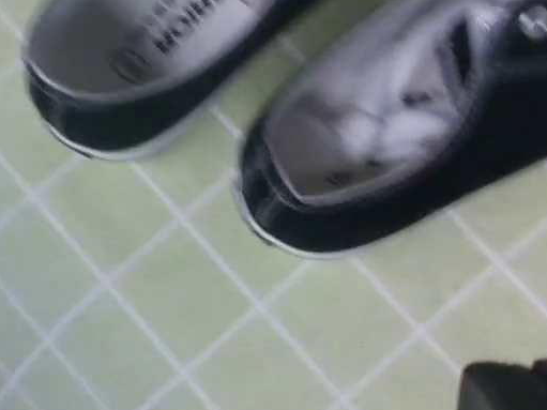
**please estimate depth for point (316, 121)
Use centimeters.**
around 35.0 centimeters

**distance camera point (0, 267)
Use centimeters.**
around 39.0 centimeters

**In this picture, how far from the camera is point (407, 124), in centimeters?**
around 35.1 centimeters

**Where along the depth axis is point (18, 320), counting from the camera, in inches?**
around 15.3 inches

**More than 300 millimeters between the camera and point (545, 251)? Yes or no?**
yes

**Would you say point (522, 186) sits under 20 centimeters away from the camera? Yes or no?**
no

